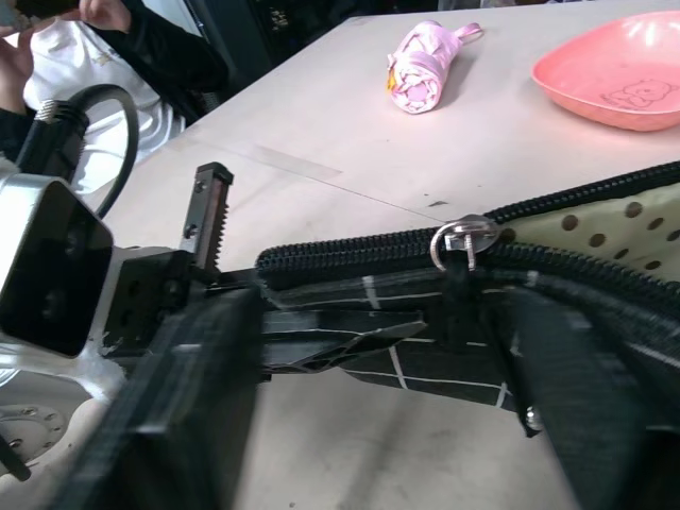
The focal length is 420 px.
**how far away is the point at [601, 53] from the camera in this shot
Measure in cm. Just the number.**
35.3

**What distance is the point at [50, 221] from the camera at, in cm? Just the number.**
11.2

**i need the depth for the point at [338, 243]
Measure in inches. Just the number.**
4.2

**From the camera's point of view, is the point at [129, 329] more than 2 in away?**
yes

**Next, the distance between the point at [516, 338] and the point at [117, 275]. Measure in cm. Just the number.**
12.4

